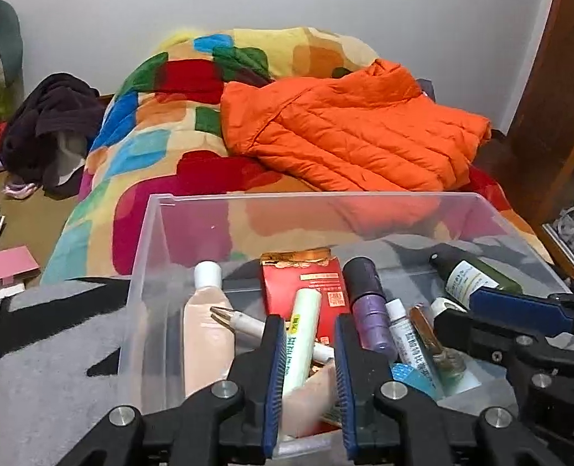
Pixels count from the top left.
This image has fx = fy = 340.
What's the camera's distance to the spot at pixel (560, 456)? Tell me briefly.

Roughly 5.6 centimeters from the viewpoint.

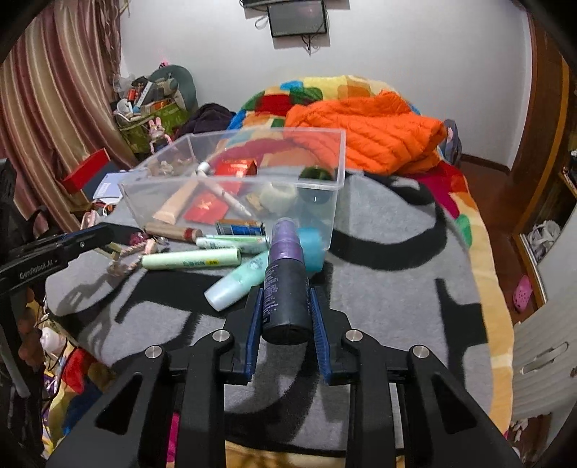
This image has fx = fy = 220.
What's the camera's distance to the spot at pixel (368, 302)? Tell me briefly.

Roughly 16.5 centimeters from the viewpoint.

